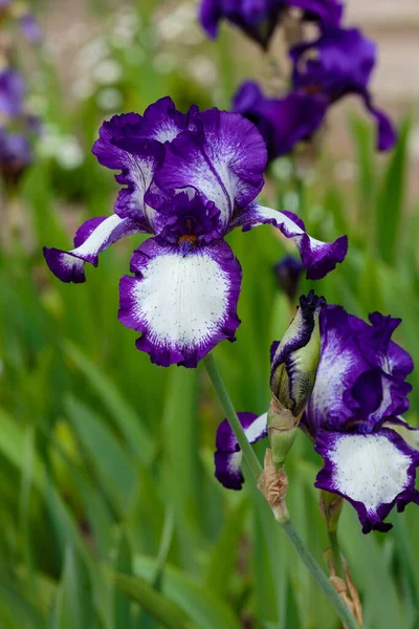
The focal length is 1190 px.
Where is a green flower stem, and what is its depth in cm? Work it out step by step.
Location: (233, 416)
Edges: (206, 356), (257, 481)
Apparent span = √((257 − 206)² + (481 − 356)²) = 135 px
Real span ≈ 5.6 cm
Distance = focal length × real span ÷ apparent span = 1190 × 5.6 ÷ 135 = 49.4 cm
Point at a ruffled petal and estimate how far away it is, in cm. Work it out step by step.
Location: (357, 373)
Edges: (350, 427), (371, 315)
Apparent span = √((371 − 350)² + (427 − 315)²) = 114 px
Real span ≈ 5.2 cm
Distance = focal length × real span ÷ apparent span = 1190 × 5.2 ÷ 114 = 54.3 cm
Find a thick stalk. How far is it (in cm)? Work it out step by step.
Location: (335, 552)
Edges: (331, 530), (340, 578)
Apparent span = √((340 − 331)² + (578 − 530)²) = 49 px
Real span ≈ 2.2 cm
Distance = focal length × real span ÷ apparent span = 1190 × 2.2 ÷ 49 = 53.4 cm
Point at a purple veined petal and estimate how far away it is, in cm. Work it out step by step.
Location: (181, 299)
Edges: (151, 360), (213, 241)
Apparent span = √((213 − 151)² + (360 − 241)²) = 134 px
Real span ≈ 5.2 cm
Distance = focal length × real span ÷ apparent span = 1190 × 5.2 ÷ 134 = 46.2 cm
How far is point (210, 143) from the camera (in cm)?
48.8
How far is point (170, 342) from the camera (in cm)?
46.1
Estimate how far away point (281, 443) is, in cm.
50.1
